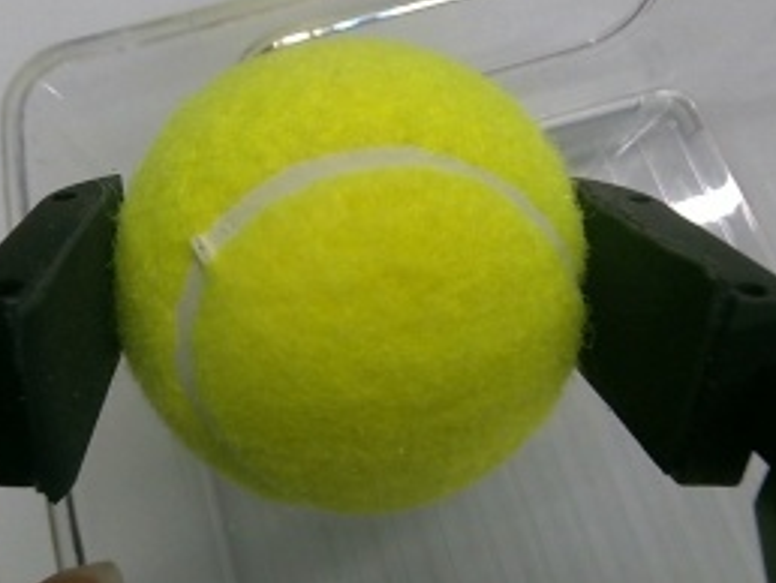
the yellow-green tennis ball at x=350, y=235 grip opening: 7 cm
